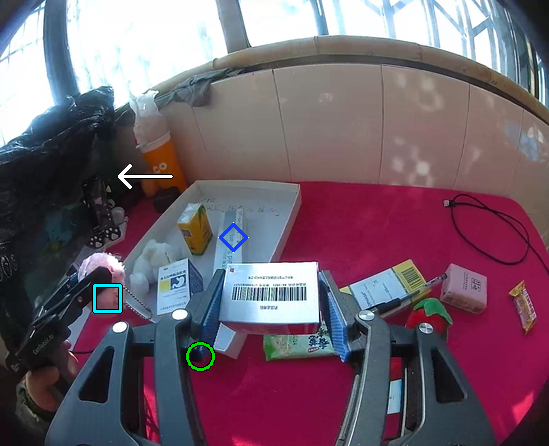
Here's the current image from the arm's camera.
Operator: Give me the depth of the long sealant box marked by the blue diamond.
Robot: 32.3 cm
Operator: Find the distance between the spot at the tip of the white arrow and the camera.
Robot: 57.7 cm
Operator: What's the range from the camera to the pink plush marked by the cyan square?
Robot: 13.4 cm
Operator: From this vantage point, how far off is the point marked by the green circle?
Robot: 6.4 cm
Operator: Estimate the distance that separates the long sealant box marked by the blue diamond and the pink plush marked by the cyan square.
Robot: 21.1 cm
